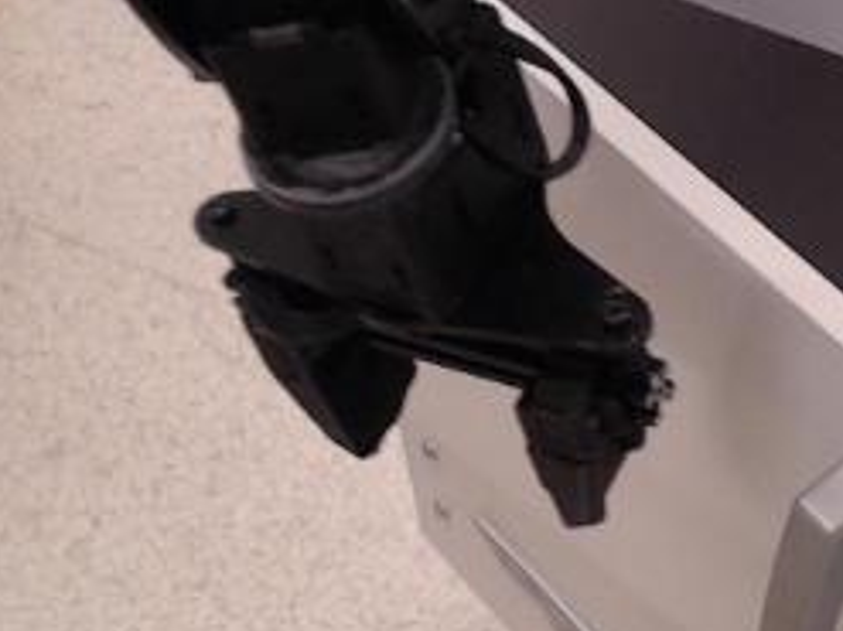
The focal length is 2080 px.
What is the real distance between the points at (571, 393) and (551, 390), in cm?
0.4
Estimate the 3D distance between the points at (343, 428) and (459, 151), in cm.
9.5
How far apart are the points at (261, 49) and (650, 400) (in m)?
0.107
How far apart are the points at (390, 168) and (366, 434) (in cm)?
11.3
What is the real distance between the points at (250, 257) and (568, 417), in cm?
7.5
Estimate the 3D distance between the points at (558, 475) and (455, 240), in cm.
5.8
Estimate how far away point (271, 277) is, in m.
0.429
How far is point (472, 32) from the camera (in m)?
0.386
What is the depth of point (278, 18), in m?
0.344
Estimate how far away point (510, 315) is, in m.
0.398
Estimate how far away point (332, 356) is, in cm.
44.1
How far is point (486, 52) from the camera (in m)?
0.386
